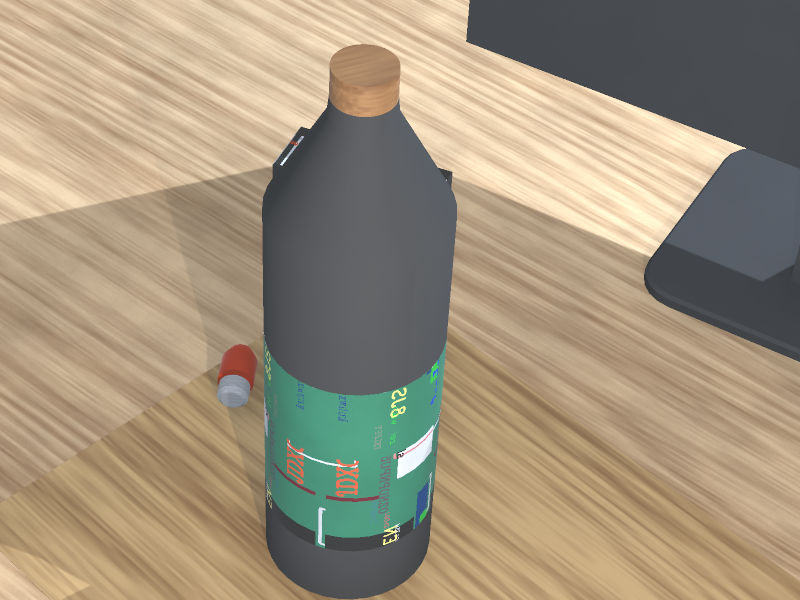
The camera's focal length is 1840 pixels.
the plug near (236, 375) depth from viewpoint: 1043 mm
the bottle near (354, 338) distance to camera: 825 mm
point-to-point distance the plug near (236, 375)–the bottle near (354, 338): 232 mm
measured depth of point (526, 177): 1212 mm
